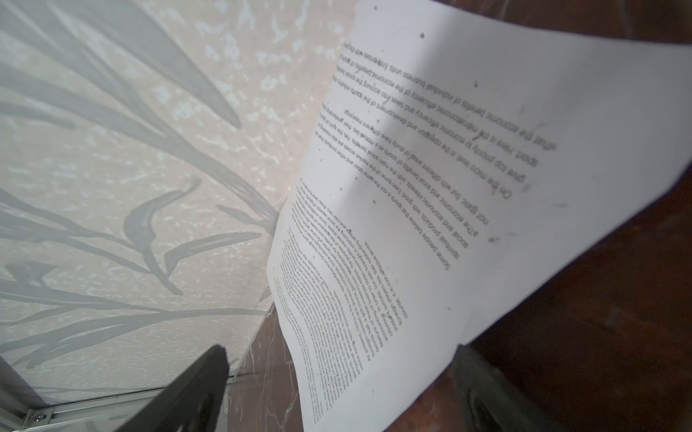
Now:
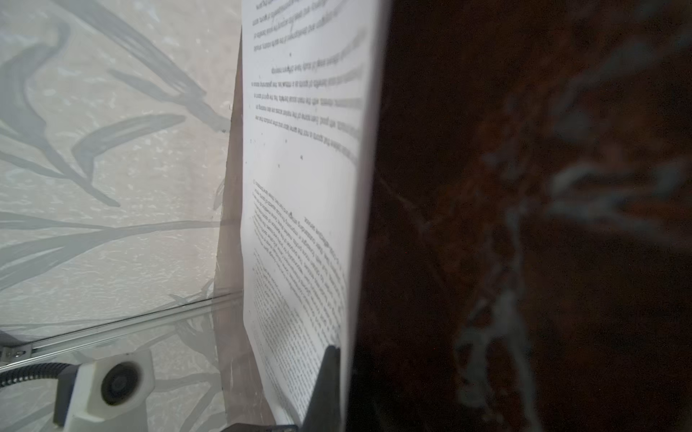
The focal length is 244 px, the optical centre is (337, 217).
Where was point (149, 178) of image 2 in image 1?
[215, 275]
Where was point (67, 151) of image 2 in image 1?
[161, 255]
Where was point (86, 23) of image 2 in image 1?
[213, 179]
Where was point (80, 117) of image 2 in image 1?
[182, 233]
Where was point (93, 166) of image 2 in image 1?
[175, 266]
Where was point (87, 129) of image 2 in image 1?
[183, 240]
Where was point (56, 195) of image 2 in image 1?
[137, 285]
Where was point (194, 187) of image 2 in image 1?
[249, 282]
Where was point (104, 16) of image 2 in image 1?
[228, 175]
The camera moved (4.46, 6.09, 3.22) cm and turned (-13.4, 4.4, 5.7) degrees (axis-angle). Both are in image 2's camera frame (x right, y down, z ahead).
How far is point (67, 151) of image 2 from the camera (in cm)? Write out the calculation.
In image 1: (161, 255)
Lens distortion: small
Corrected for the turn = (161, 255) rotated by (13.4, -4.4, -5.7) degrees = (136, 217)
Parallax in x = 136 - 67 = 69 px
Pixels from centre = 136 - 337 = -201 px
Depth = (focal length * move right - pixels from centre * move ahead) / parallax = (244 * 4.46 - (-201) * 3.22) / 69 = (1088.24 - (-647.22)) / 69 = 1735.46 / 69 = 25.2 cm
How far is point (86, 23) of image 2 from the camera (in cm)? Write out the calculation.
In image 1: (213, 179)
Lens distortion: small, but non-square pixels can throw off triangulation
Depth ≈ 18.2 cm
